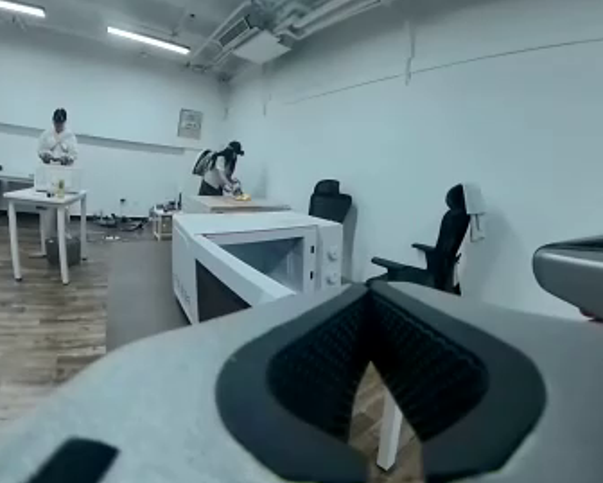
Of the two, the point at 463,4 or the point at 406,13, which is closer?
the point at 463,4

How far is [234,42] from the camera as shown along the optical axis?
3.10 meters

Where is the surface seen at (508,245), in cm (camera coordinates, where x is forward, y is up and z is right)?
(157.8, -11.0, 140.1)

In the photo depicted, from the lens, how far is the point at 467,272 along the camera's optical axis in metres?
1.86

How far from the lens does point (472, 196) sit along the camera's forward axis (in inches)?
55.25

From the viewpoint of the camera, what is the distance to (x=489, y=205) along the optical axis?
1.64 meters

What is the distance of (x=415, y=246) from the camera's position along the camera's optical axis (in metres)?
2.11

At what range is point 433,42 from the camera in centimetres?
168.6

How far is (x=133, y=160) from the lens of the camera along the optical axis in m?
4.63

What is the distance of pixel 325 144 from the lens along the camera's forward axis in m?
2.92

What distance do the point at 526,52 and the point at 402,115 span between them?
1.16 meters

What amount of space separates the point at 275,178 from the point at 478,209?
2.87 m

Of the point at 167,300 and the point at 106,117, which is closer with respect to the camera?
the point at 167,300

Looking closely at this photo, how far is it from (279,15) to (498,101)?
9.006 feet

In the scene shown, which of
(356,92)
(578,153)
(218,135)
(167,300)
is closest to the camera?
(167,300)

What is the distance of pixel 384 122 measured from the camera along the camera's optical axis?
225.2 cm

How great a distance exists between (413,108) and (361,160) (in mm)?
741

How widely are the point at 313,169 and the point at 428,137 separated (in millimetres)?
1515

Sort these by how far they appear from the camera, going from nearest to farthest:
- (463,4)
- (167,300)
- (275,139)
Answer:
1. (167,300)
2. (463,4)
3. (275,139)

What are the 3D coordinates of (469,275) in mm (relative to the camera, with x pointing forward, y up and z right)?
(1852, -321, 1227)

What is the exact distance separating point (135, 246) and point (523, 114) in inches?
98.07

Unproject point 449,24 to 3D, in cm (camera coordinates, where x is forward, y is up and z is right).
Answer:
(152.9, 175.6, 119.8)
